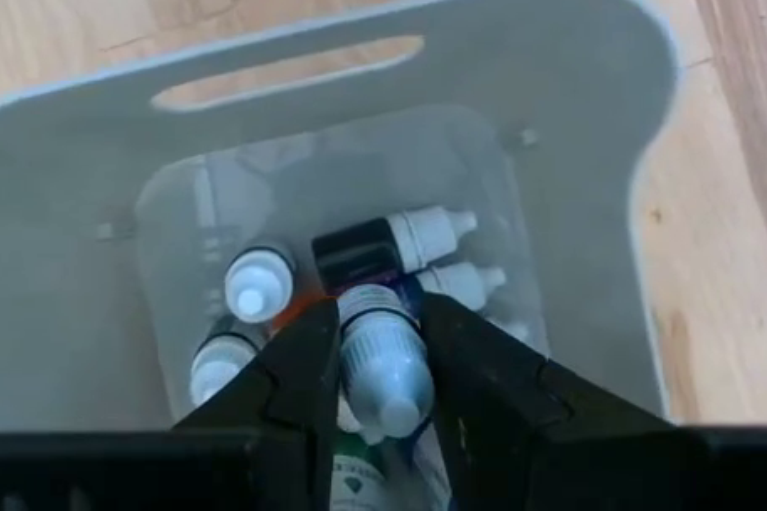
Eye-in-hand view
1. For my lab report, what is the width of the white ribbed cap at (x=429, y=227), in cm? Leave out the unit.
1.3
